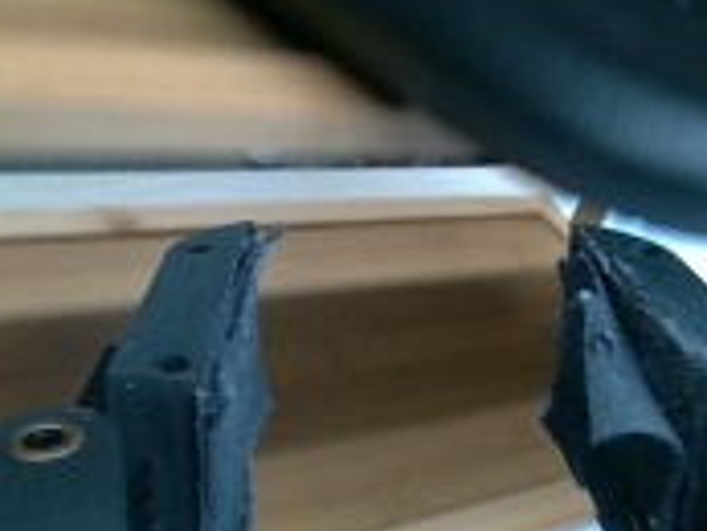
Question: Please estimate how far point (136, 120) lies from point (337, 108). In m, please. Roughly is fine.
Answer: 0.04 m.

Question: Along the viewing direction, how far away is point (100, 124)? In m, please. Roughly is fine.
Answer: 0.14 m.

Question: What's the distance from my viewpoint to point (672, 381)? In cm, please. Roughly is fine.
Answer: 8 cm.

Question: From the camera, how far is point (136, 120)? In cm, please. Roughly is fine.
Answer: 14 cm.

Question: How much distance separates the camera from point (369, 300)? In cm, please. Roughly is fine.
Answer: 45 cm.

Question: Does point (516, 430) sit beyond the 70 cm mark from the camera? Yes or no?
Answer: No.

